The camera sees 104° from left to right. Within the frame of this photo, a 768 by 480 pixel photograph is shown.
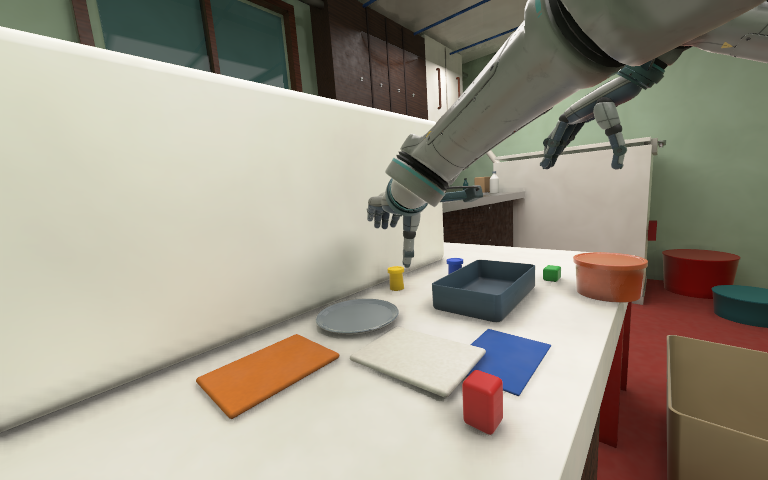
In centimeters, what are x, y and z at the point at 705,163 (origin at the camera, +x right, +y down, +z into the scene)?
(291.5, -69.4, 276.8)

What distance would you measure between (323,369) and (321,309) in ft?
0.723

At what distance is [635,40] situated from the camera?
14.7cm

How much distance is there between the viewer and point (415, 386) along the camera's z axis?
0.354 meters

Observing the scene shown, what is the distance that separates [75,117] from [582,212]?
126.18 inches

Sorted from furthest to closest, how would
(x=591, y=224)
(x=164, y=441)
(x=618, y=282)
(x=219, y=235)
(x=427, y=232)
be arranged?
(x=591, y=224) > (x=427, y=232) > (x=618, y=282) > (x=219, y=235) > (x=164, y=441)

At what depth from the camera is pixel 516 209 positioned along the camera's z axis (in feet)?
10.220

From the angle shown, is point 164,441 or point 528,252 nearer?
point 164,441

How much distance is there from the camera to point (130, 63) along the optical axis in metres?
0.378

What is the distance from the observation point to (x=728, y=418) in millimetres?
1246

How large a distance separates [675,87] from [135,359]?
4.167 metres

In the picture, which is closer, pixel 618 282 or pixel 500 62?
pixel 500 62

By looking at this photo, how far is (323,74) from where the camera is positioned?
2410mm

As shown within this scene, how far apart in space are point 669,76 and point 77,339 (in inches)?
166.12

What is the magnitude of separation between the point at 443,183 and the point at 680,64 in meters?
3.874

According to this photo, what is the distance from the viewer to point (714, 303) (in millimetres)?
2299

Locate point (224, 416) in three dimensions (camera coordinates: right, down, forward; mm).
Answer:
(-171, 189, 327)

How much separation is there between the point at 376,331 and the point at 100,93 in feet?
1.563

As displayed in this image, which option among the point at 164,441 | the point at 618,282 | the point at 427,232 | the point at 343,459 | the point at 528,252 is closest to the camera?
the point at 343,459

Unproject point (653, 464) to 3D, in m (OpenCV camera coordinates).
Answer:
(1.017, 0.847, 1.151)

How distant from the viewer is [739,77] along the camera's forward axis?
8.395 ft

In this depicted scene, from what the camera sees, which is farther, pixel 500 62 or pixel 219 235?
pixel 219 235

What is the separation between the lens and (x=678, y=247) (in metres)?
2.977
